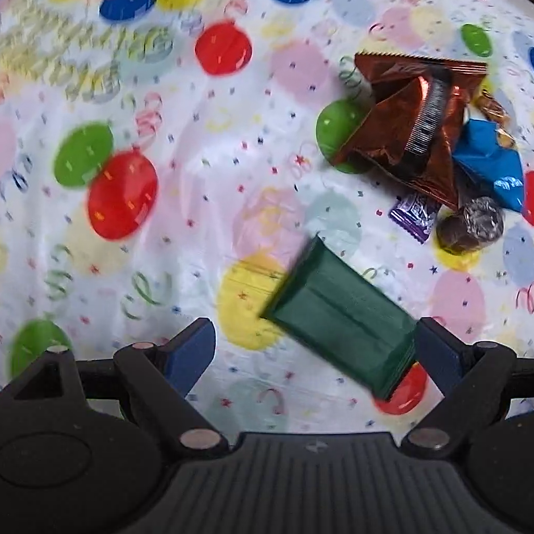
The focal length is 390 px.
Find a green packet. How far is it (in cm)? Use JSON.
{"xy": [323, 303], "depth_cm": 19.8}
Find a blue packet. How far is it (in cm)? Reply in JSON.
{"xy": [494, 166], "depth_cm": 22.3}
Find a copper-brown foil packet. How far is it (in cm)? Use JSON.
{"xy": [410, 132], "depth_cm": 19.9}
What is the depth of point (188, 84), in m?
0.215
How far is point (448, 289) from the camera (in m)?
0.232
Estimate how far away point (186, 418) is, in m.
0.066
